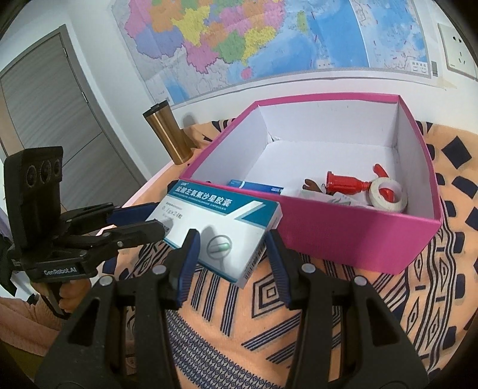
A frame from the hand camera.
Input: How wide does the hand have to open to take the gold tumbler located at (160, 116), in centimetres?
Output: 6.6 centimetres or so.
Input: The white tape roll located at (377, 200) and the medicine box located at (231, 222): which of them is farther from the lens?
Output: The white tape roll is further away.
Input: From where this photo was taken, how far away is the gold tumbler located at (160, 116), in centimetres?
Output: 45.6 centimetres, roughly.
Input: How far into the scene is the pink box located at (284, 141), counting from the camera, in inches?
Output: Roughly 15.3 inches from the viewpoint.
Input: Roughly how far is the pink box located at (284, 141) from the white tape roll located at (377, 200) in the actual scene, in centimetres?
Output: Looks like 25.6 centimetres.
